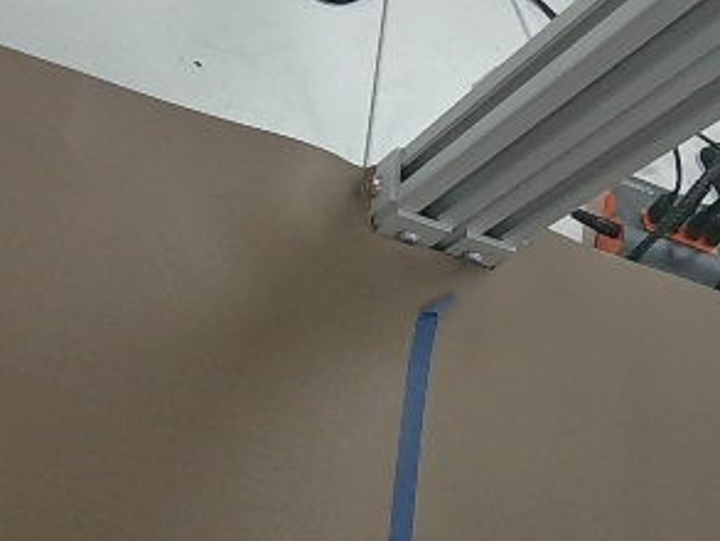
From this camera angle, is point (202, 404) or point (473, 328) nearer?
point (202, 404)

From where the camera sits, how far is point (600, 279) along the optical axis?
1.790 feet

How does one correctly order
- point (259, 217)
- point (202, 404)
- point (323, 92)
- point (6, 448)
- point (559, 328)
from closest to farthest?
point (6, 448), point (202, 404), point (259, 217), point (559, 328), point (323, 92)

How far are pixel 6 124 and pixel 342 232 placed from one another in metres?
0.137

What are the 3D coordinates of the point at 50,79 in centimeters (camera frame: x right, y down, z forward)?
(-11.8, -7.3, 45.4)

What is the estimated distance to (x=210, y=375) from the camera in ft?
1.454

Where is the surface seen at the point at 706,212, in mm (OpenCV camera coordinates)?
(208, -35, 668)

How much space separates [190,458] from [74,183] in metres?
0.112

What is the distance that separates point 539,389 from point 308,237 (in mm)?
125

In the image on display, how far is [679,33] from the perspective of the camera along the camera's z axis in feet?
1.143

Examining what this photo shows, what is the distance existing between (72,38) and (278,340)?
21.8 cm

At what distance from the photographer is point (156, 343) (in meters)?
0.438

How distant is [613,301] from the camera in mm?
544

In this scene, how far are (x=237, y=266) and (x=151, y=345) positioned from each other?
0.048 m

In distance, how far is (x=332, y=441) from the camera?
456mm

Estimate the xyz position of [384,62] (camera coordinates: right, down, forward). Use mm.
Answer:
(14, -121, 667)

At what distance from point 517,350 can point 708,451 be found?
0.116m

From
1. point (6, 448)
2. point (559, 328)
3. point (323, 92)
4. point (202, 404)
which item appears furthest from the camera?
point (323, 92)

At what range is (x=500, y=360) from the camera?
0.504 m

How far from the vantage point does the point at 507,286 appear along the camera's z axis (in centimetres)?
51.8

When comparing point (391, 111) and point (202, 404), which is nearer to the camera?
point (202, 404)

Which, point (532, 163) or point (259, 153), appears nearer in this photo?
point (532, 163)

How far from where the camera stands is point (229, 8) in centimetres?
63.1
